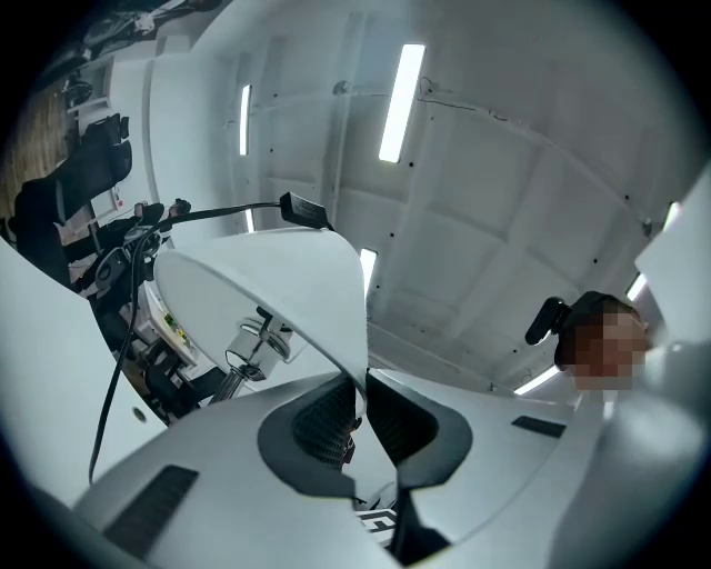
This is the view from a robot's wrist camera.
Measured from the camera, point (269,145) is 2.40m away.
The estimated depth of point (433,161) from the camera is 1.74m.
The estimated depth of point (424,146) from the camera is 1.67m.
